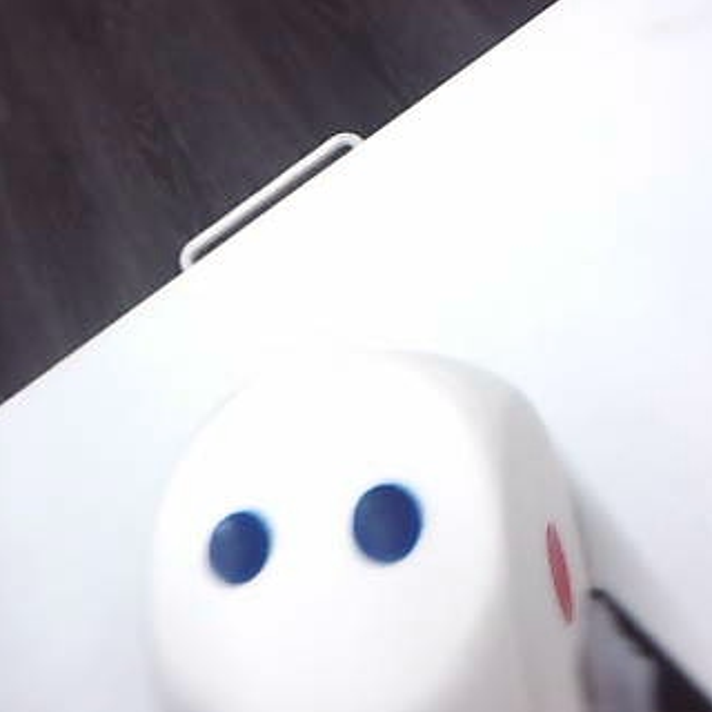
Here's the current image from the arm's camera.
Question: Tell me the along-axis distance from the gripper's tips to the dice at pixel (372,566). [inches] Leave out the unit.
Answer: 2.7

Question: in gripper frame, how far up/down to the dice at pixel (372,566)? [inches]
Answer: down: 3.1

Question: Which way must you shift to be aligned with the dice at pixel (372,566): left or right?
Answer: right

